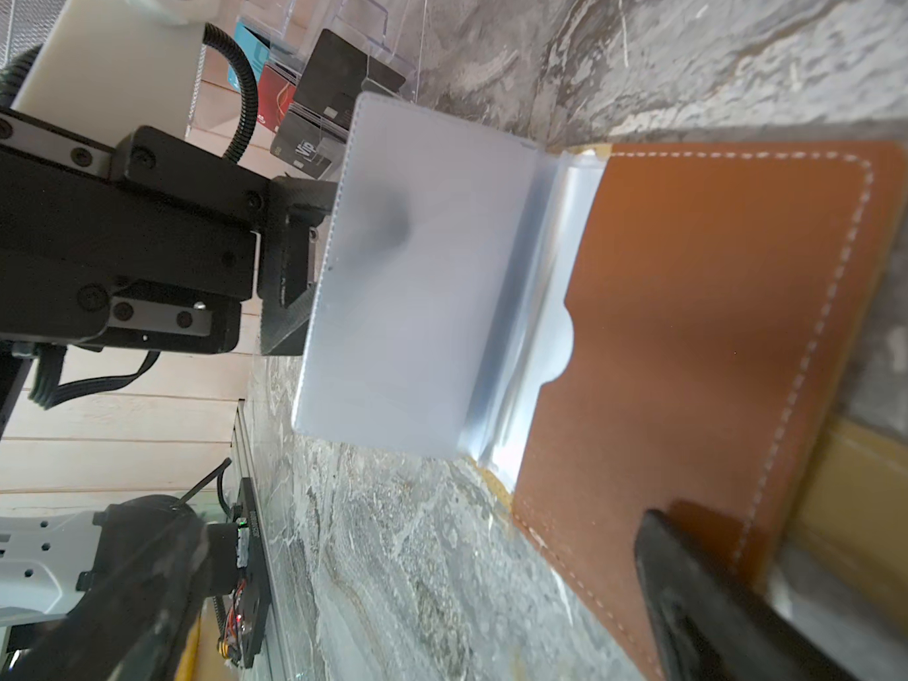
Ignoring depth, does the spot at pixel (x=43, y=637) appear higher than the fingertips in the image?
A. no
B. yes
A. no
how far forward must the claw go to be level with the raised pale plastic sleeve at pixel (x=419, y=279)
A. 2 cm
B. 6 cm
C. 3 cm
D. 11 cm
B. 6 cm
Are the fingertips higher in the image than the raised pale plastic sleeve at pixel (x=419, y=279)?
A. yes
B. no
B. no
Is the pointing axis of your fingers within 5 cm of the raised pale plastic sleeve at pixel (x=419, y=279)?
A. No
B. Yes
B. Yes
